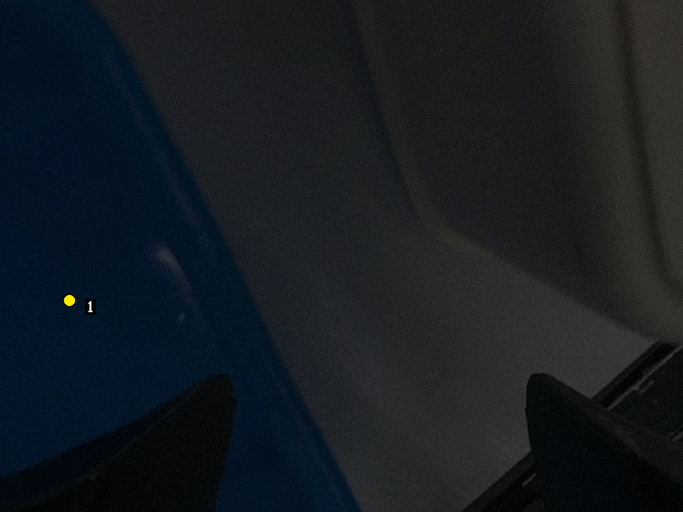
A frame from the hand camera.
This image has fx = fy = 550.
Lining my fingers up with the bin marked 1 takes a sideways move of 7 inches to the left.
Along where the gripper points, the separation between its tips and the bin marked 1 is 5 inches.
